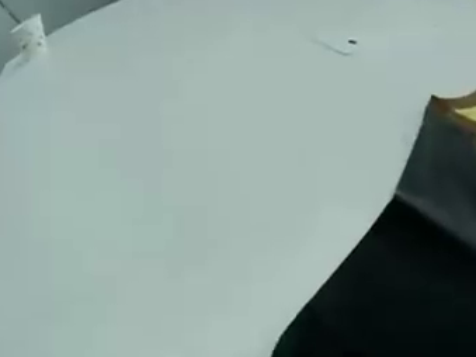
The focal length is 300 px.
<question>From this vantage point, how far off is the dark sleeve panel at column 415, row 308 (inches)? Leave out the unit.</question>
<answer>4.4</answer>
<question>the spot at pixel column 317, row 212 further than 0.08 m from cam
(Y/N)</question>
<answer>Y</answer>
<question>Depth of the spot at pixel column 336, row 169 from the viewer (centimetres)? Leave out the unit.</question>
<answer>18.0</answer>
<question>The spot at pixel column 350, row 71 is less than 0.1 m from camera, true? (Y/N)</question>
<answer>N</answer>
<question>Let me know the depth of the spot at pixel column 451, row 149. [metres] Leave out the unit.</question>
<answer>0.179</answer>
